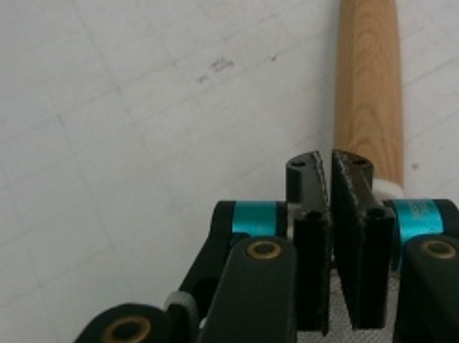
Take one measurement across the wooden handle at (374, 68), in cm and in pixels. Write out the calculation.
True span ~ 2.2 cm
Edge pixels: (338, 69), (399, 68)
Span in the image = sqrt((399 - 338)**2 + (69 - 68)**2) = 61 px
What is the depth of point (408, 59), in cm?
15.8
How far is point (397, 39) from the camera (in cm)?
15.3
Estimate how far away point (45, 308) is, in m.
0.120
